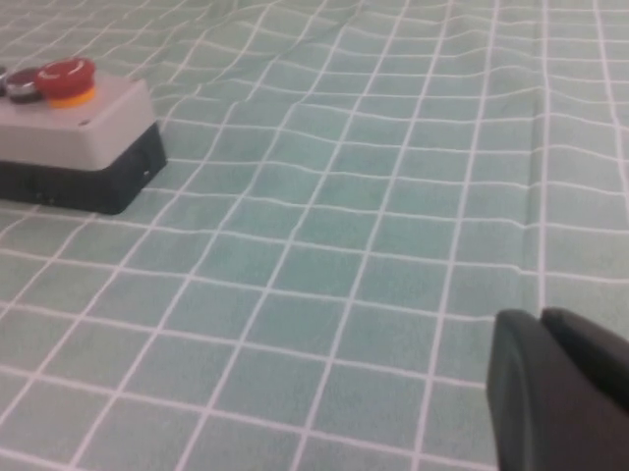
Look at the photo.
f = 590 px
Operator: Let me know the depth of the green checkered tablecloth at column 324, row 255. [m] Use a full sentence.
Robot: The green checkered tablecloth at column 324, row 255 sits 0.345 m from the camera.
